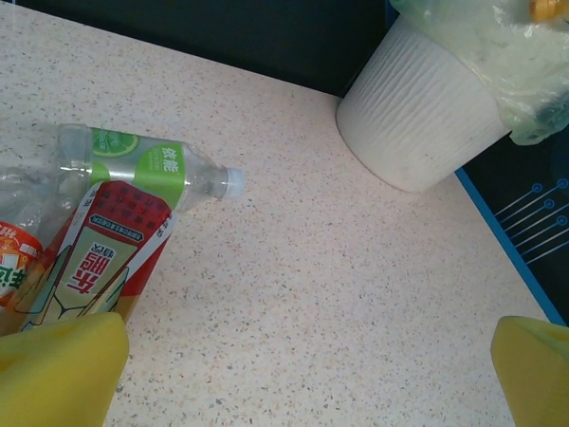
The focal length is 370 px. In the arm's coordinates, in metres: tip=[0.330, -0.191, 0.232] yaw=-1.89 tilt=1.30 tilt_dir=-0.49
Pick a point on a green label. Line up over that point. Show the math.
Green label: at (150, 163)
Where the gripper would land: below the picture
Offset right in the picture ≈ -0.057 m
Offset up in the picture ≈ 0.191 m
Picture right, in the arm's axes = (cos(yaw), sin(yaw)) = (cos(-1.89), sin(-1.89)) = (-0.314, -0.949)
Picture up, in the arm's axes = (-sin(yaw), cos(yaw)) = (0.949, -0.314)
Move = offset right × picture right + offset up × picture up = -0.057 × (-0.314, -0.949) + 0.191 × (0.949, -0.314) = (0.199, -0.006) m
Goal = tip + move = (0.330, -0.191) + (0.199, -0.006) = (0.529, -0.197) m
Distance to move = √(0.199² + (-0.006)²) = 0.199 m
Lined up before moving (within 0.02 m)? 0.199 ≥ 0.02, so no
